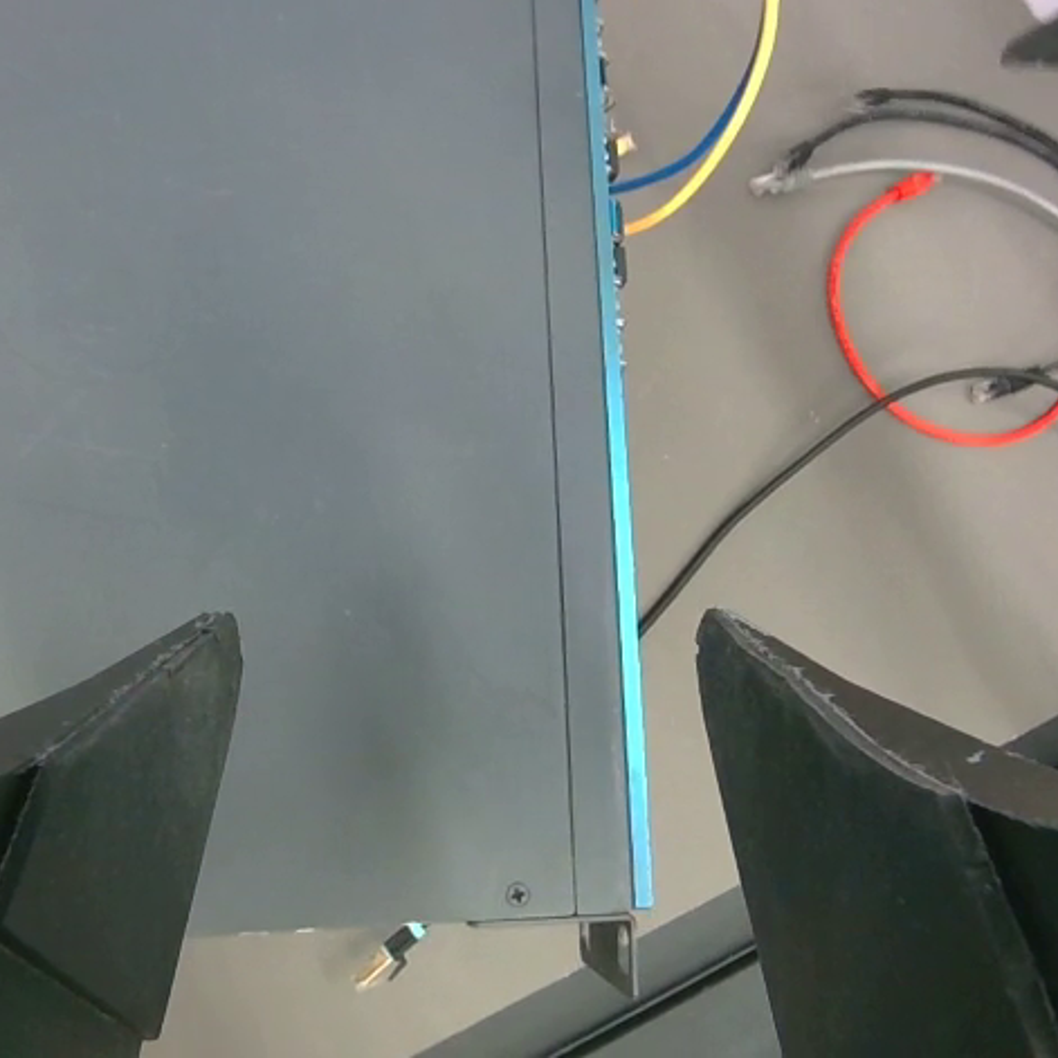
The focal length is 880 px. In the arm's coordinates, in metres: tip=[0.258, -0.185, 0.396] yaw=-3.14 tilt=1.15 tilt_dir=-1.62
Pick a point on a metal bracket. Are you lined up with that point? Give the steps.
Metal bracket: pixel (607, 940)
Where the gripper would land, going straight down: (434, 678)
Gap right in the image ≈ 0.047 m
Gap up in the image ≈ -0.065 m
Image right, in the arm's axes = (cos(yaw), sin(yaw)) = (cos(-3.14), sin(-3.14)) = (-1.000, -0.002)
Image up, in the arm's axes = (-sin(yaw), cos(yaw)) = (0.002, -1.000)
Move = gap right * image right + gap up * image up = 0.047 * (-1.000, -0.002) + (-0.065) * (0.002, -1.000) = (-0.047, 0.065) m
Target = tip + move = (0.258, -0.185) + (-0.047, 0.065) = (0.211, -0.120) m
Length of the move = sqrt((-0.047)^2 + 0.065^2) = 0.080 m
Lined up (within 0.02 m)? 0.080 >= 0.02, so no
